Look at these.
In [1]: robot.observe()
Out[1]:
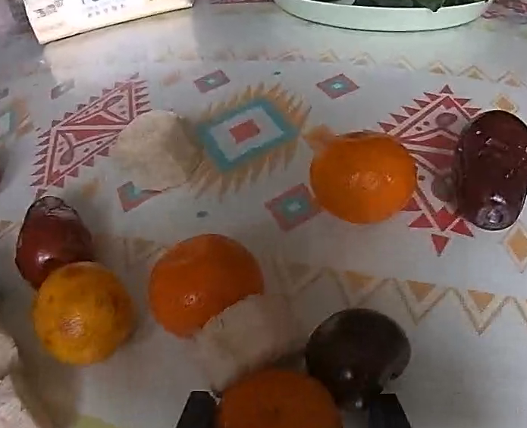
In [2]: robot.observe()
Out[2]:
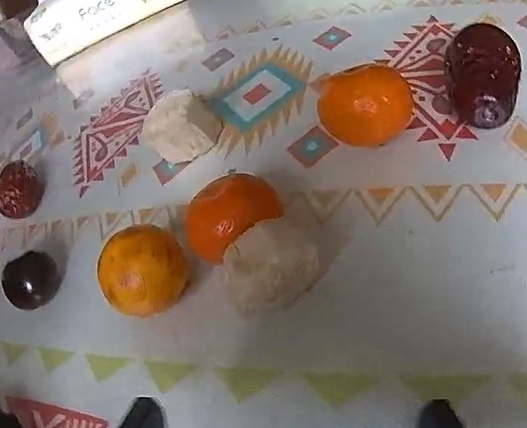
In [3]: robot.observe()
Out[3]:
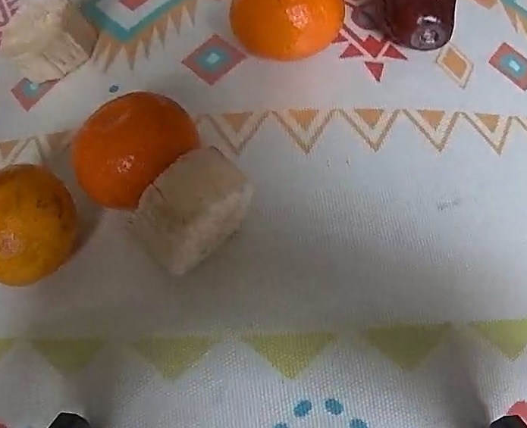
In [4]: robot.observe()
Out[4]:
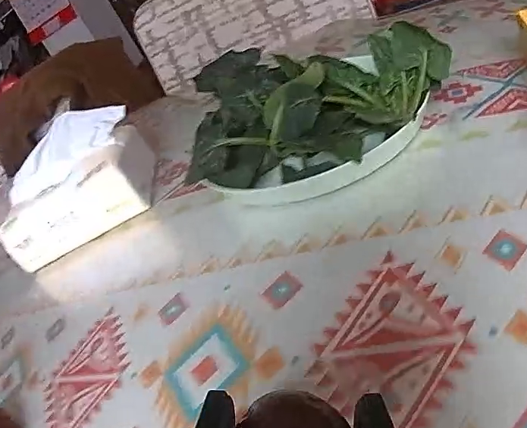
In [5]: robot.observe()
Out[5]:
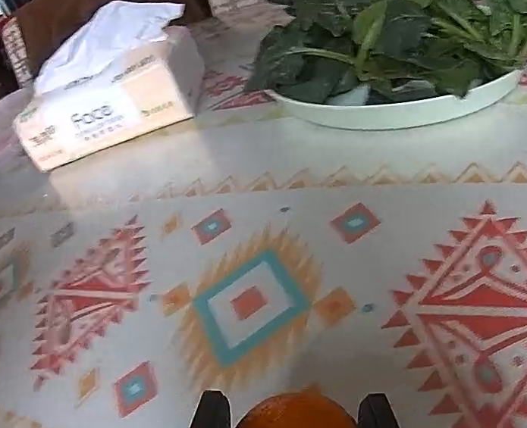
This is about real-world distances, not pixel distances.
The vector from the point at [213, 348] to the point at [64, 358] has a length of 0.08 meters.
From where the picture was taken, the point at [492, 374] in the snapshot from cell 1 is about 0.12 meters away.
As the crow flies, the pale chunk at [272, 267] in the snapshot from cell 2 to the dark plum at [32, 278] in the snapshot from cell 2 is 0.12 meters.
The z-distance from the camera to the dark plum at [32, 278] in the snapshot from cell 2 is 0.19 meters.
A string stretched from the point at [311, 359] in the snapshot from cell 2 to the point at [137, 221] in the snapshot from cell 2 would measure 0.11 meters.
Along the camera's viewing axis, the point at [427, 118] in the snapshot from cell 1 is 0.21 meters out.
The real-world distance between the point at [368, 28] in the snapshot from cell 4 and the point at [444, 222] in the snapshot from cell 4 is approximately 0.36 meters.
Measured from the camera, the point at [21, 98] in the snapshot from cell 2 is 0.39 meters away.
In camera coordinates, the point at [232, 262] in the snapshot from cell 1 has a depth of 0.14 meters.
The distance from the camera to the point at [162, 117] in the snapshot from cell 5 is 0.33 meters.
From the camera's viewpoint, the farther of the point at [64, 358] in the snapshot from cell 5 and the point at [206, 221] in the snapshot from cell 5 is the point at [206, 221] in the snapshot from cell 5.
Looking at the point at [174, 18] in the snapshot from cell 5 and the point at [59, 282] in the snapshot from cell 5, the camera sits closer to the point at [59, 282] in the snapshot from cell 5.
